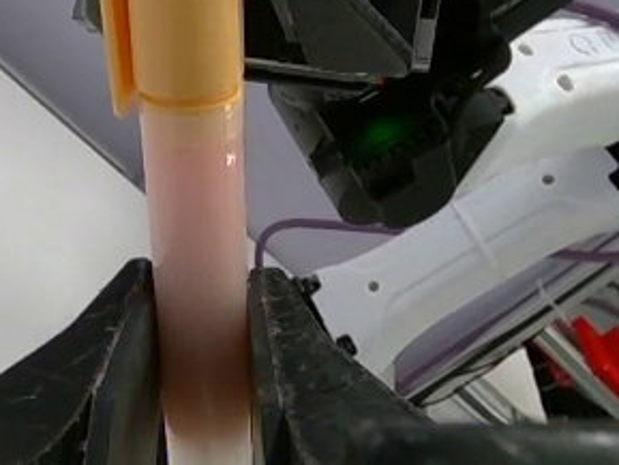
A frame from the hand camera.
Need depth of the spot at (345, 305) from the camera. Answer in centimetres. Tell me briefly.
The z-distance from the camera to the spot at (345, 305) is 51.2 centimetres.
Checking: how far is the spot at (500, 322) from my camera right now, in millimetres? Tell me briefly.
The spot at (500, 322) lies at roughly 865 millimetres from the camera.
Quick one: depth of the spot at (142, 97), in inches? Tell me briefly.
The camera is separated from the spot at (142, 97) by 4.3 inches.
